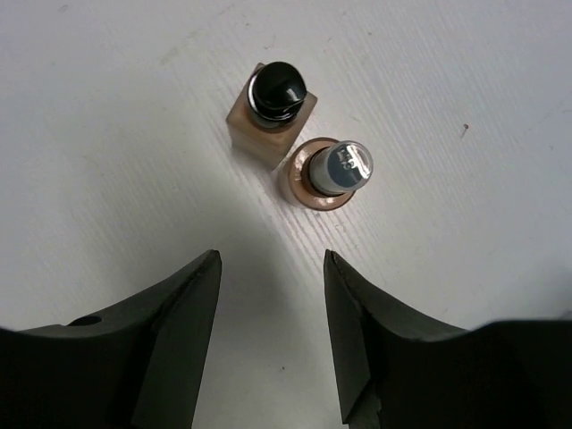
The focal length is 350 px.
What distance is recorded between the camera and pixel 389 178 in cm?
22.8

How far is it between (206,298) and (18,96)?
179 millimetres

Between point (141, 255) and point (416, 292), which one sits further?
point (416, 292)

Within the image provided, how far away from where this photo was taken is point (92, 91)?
0.206 meters

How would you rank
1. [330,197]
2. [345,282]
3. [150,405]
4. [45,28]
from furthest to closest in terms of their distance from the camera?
[45,28], [330,197], [345,282], [150,405]

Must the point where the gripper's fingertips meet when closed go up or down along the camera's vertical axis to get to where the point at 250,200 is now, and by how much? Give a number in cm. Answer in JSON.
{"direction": "up", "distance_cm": 2.9}

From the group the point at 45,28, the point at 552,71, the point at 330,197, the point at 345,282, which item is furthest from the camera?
the point at 552,71

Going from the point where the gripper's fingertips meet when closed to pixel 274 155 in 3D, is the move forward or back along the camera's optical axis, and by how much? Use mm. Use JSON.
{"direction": "forward", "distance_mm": 19}

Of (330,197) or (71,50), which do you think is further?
(71,50)

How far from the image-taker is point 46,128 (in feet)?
0.671

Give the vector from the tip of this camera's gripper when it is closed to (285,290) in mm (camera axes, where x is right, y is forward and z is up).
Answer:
(6, 76, -29)

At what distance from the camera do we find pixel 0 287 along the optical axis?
0.207 m

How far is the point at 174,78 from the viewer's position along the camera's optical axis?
211mm

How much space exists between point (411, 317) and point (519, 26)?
0.250 meters

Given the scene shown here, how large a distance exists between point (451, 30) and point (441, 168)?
0.090 meters

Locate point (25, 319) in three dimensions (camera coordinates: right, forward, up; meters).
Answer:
(-0.158, 0.209, -0.060)

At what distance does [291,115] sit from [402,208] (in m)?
0.129

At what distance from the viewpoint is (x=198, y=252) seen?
0.218 metres

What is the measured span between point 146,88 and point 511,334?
8.83 inches

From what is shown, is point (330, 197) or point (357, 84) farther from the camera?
point (357, 84)

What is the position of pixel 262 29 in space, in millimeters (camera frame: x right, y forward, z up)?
(-15, 214, 118)

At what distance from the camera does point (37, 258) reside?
208 millimetres

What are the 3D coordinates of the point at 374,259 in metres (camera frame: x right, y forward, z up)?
(0.058, 0.231, -0.026)

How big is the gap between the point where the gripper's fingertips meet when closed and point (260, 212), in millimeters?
75

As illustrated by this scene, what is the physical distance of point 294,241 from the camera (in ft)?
0.736

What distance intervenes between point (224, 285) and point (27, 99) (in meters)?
0.160

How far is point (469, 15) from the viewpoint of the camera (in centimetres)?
22.8
